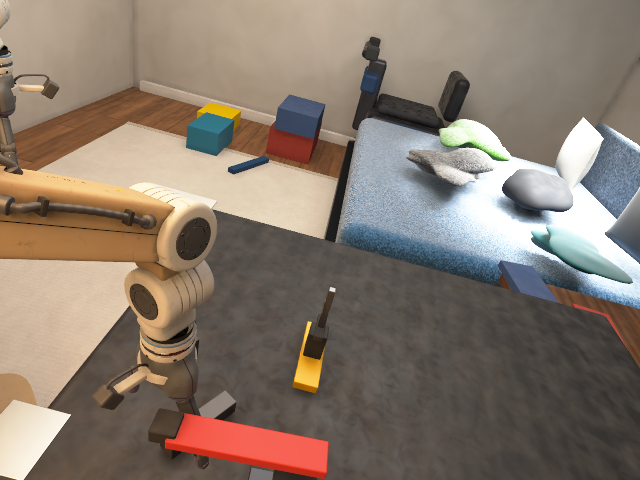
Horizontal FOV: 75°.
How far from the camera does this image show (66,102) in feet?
10.918

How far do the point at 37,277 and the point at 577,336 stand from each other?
2066 millimetres

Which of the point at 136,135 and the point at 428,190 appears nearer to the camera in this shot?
the point at 428,190

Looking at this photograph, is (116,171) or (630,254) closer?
(630,254)

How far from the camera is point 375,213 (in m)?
1.916

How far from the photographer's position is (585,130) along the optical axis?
2.673m

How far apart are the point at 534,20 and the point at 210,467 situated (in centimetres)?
411.8

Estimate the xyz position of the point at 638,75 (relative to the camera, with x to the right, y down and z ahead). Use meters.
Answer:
(2.663, -1.376, 3.490)

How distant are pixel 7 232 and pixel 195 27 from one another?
4231 millimetres

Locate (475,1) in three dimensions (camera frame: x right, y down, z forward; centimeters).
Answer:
(130.1, -199.5, 349.1)

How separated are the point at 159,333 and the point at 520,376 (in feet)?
2.628

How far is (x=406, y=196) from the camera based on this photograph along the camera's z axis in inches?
84.88

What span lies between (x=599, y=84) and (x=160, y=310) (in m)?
4.445

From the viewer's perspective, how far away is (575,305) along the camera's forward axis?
4.917ft

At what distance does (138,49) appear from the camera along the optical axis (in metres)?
4.056

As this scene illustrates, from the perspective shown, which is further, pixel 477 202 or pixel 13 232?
pixel 477 202

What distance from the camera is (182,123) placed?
373.5cm

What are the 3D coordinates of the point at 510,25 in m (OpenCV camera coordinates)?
(1.619, -1.823, 3.546)

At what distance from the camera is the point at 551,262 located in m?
1.913

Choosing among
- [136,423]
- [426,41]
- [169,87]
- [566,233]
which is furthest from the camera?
[169,87]

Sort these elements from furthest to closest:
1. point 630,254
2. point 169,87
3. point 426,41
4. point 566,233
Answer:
1. point 169,87
2. point 426,41
3. point 630,254
4. point 566,233

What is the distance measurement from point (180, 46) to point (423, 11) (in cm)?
226.2

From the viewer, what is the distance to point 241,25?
3824 millimetres
